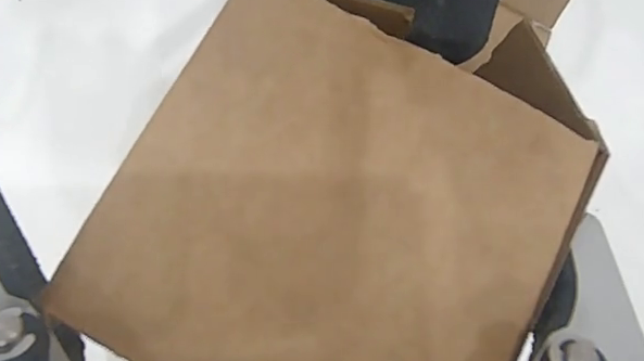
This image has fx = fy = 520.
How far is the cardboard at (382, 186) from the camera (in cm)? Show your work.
Real size: about 8.0 cm
Opposite edges: (182, 74), (551, 281)
Size in pixels = sqrt((551 - 182)^2 + (281 - 74)^2) = 423 px
Distance from the camera = focal length * real size / size in pixels = 520 * 8.0 / 423 = 9.8 cm
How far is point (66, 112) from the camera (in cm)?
18.1
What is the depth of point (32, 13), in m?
0.188
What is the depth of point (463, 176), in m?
0.098
